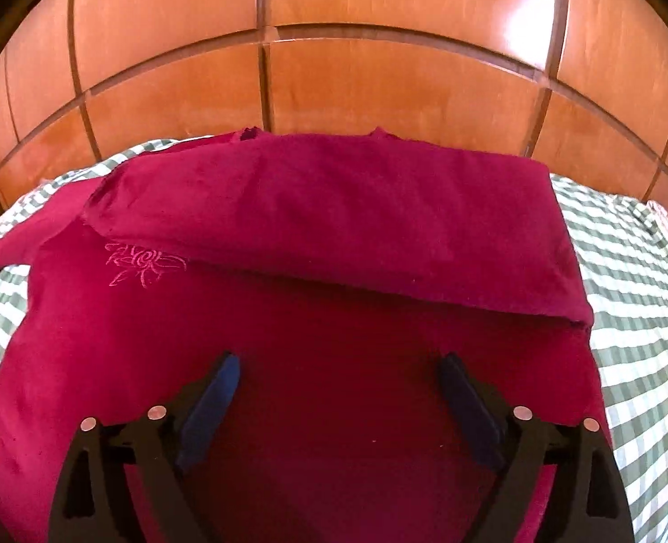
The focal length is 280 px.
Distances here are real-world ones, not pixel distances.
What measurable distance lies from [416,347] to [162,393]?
114 mm

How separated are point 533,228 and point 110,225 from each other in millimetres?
290

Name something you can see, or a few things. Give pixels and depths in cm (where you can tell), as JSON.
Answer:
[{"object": "green-and-white checked cloth", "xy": [639, 308]}, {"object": "glossy wooden panelled wardrobe", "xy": [340, 75], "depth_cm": 28.7}, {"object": "small embroidered rose", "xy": [139, 263], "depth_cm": 14.7}, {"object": "dark red garment", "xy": [323, 236], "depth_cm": 13.6}]

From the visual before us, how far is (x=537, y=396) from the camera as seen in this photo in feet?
0.298

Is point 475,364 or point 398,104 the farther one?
point 398,104

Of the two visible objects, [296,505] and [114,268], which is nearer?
[296,505]

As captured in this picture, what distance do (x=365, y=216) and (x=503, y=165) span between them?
0.385 feet

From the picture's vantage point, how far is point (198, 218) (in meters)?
0.147

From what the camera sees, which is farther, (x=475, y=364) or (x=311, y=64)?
(x=311, y=64)

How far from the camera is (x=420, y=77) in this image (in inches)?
10.89

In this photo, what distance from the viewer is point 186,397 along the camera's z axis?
72mm

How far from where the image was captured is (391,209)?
14.2cm

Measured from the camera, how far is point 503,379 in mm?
99

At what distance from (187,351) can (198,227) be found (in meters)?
0.071

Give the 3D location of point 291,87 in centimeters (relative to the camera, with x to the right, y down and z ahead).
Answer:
(-5.6, -24.2, 30.3)

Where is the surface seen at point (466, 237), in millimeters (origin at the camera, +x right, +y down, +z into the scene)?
(69, -18, 133)

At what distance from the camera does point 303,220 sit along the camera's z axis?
0.463 feet

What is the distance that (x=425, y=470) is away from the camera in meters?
0.076
